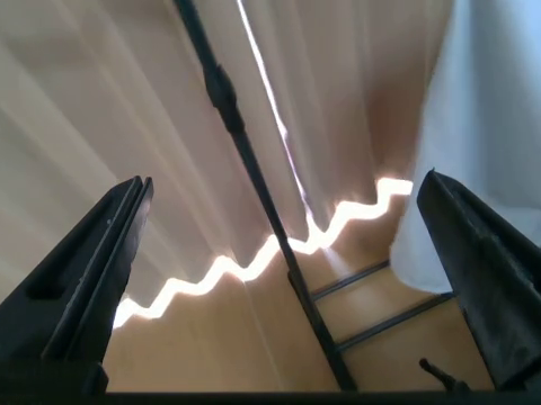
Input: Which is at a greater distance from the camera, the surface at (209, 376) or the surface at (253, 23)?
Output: surface at (209, 376)
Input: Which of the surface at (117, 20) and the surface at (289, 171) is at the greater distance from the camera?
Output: surface at (289, 171)
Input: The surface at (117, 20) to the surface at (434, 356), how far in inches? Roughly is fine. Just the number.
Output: 39
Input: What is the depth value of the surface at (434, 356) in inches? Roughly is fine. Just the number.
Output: 36
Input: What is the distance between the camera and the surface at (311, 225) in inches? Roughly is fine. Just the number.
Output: 42
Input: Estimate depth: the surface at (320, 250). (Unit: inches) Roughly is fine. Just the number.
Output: 45
